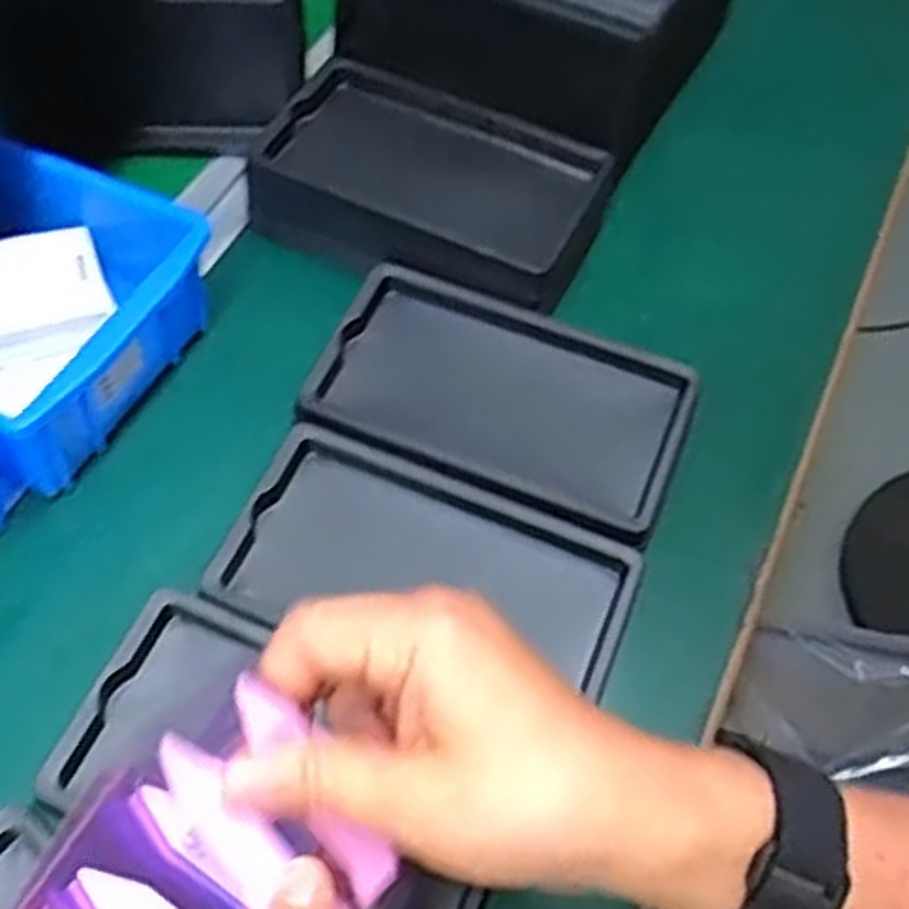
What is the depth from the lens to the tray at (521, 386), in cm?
49.0
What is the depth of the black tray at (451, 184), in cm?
53.8
